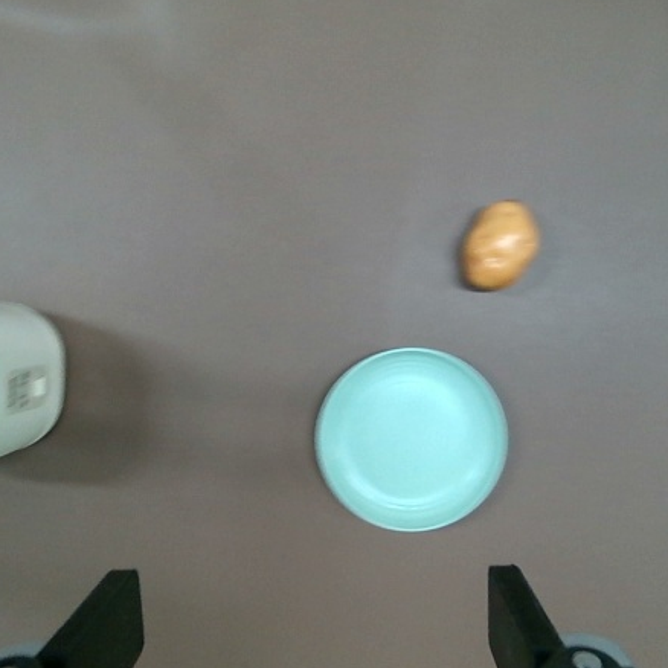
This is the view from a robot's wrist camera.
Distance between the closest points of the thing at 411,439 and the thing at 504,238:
0.074 meters
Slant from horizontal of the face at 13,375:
87°
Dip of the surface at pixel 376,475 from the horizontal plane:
2°
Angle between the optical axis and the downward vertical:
5°
